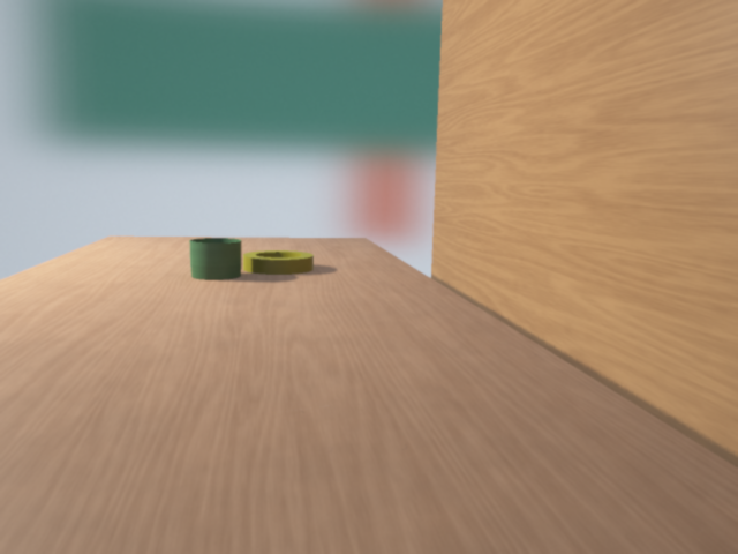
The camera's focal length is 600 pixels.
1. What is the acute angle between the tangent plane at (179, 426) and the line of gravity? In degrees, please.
90
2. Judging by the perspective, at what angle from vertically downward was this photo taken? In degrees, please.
81
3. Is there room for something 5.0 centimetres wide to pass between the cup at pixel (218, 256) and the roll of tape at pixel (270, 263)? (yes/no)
no
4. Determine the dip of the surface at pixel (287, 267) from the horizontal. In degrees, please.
90
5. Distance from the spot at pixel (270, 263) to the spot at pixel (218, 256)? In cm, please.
9.3
